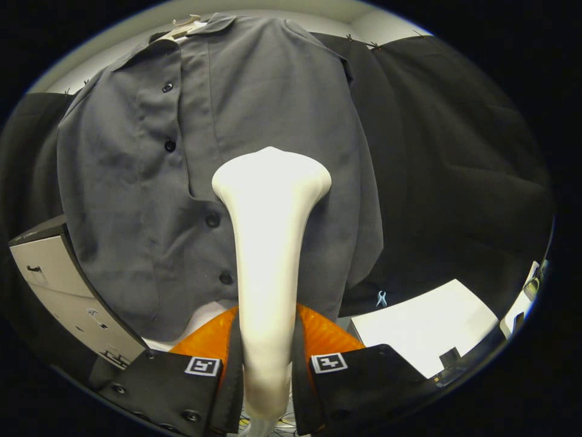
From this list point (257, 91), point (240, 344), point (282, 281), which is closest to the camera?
point (240, 344)

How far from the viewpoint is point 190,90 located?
6.23 inches

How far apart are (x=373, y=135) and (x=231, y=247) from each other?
2.773 feet

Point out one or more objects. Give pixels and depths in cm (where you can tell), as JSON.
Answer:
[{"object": "small clip", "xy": [381, 297], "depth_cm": 102.6}, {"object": "white garment steamer", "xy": [267, 242], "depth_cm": 12.1}, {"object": "grey button-up shirt", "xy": [213, 152], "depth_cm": 18.4}, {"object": "hanger", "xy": [182, 27]}]

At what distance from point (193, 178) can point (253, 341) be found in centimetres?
18.0

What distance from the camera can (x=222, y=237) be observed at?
19.5 cm

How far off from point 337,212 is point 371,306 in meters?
1.197

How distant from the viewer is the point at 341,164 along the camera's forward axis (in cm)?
19.4

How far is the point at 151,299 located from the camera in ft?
0.641

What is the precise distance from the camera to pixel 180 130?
0.169 m

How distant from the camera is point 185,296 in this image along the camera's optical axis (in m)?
0.209

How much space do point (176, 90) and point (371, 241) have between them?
0.342 m

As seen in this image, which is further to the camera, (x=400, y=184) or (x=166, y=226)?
(x=400, y=184)

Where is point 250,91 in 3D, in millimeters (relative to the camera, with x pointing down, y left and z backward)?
(-167, 40, -175)

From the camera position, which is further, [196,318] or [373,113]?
[373,113]

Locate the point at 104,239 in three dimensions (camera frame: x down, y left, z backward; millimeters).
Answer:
(32, 251, -171)

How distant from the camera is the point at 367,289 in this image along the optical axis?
3.373 feet

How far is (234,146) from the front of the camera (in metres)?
0.187
